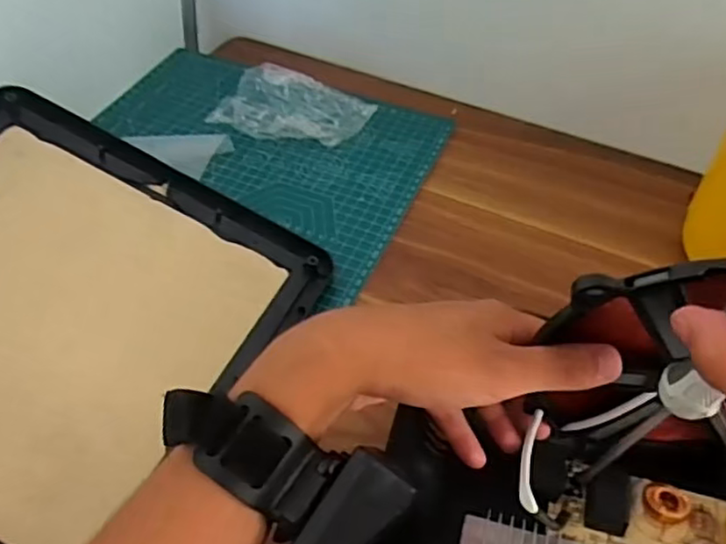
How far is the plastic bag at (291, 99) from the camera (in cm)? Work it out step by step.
Edges: (205, 119), (377, 107)
Physical span ≈ 15.0 cm
Span in pixels = √((377 − 205)² + (119 − 107)²) = 172 px
Focal length ≈ 660 px
Depth = focal length × physical span / span in pixels = 660 × 15.0 / 172 = 57.6 cm
